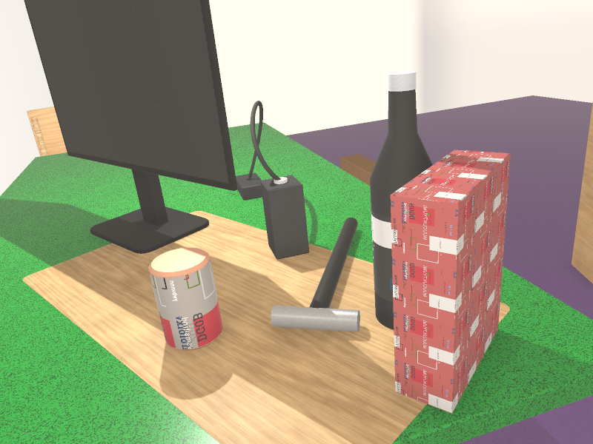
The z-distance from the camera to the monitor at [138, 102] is 33 in.
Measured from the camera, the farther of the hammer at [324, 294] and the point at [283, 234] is the point at [283, 234].
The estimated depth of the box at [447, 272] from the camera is 16 in.
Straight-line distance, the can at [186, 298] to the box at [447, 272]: 12 in.
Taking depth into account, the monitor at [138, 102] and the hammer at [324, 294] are 19 in apart.
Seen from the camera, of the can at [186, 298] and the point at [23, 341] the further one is the point at [23, 341].
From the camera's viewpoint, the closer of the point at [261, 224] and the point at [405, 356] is the point at [405, 356].
